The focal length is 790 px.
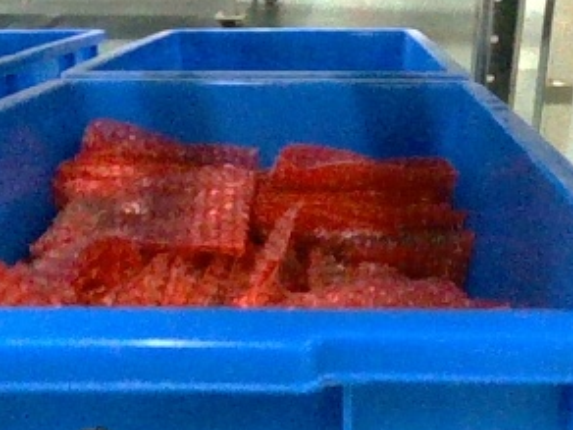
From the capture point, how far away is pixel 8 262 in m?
0.520

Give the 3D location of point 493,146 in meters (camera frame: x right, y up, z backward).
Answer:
(0.126, 0.041, -0.480)

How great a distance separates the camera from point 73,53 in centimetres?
99.3

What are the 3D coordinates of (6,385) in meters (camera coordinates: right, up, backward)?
(-0.071, -0.044, -0.204)

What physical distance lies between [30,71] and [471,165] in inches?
20.64

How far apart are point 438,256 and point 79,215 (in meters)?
0.245

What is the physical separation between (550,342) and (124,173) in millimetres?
443

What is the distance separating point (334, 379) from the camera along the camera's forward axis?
7.89 inches

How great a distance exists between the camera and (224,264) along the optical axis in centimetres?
49.1

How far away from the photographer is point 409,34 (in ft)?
3.375

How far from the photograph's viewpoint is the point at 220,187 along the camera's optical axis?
553mm

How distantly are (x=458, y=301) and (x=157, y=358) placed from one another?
21.3 centimetres

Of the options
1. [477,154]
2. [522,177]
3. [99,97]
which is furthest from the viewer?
[99,97]

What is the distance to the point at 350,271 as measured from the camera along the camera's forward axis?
50.4cm

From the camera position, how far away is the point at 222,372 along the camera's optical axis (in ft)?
0.652

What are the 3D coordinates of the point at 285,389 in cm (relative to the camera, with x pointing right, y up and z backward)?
(0.0, -4.5, -19.9)

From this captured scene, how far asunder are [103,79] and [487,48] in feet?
1.506

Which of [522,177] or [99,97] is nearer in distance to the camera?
[522,177]

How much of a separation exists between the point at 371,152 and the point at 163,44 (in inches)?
17.93

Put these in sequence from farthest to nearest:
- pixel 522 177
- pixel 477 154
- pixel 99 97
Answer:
pixel 99 97, pixel 477 154, pixel 522 177

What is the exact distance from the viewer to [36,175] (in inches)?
22.61
